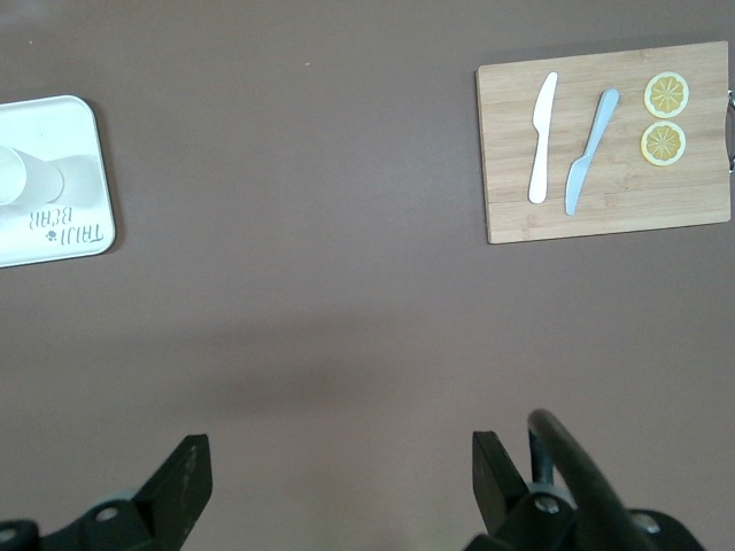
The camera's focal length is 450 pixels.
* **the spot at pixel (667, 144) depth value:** 23 inches
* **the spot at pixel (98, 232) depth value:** 25 inches
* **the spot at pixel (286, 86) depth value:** 24 inches
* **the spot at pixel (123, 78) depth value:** 24 inches
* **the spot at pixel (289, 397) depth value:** 25 inches
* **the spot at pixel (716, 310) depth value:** 25 inches
